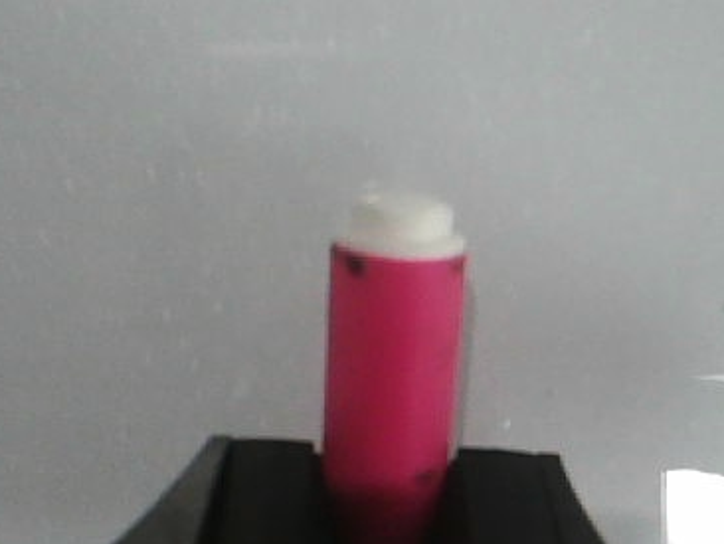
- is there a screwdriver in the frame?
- No, there's no screwdriver in view.
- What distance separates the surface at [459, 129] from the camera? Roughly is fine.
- Approximately 0.16 m.
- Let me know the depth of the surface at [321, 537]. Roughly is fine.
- 0.10 m.
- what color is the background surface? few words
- Plain grey
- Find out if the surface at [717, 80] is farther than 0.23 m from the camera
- No.
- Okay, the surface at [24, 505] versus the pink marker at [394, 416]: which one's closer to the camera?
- That would be the pink marker at [394, 416].
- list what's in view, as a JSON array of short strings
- ["pink cylinder with white end", "black gripper fingers", "grey surface", "white patch at lower right edge"]
